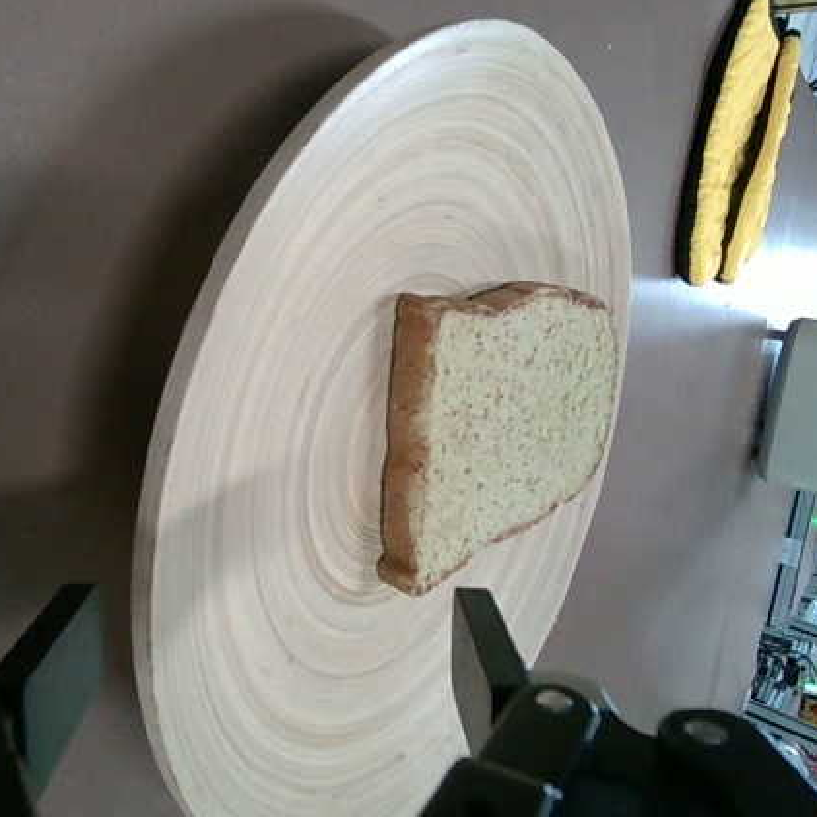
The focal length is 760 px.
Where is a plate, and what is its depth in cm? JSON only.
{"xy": [453, 171], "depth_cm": 26.6}
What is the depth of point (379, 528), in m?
0.296
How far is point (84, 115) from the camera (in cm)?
18.5
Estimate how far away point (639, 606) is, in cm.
72.6
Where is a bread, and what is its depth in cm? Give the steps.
Position in the image: (503, 375)
Opposite edges: (494, 543), (508, 285)
Size in the image = √((508 − 494)² + (543 − 285)²) = 258 px
Physical size ≈ 11.2 cm
Distance from the camera = focal length × physical size / size in the image = 760 × 11.2 / 258 = 33.0 cm
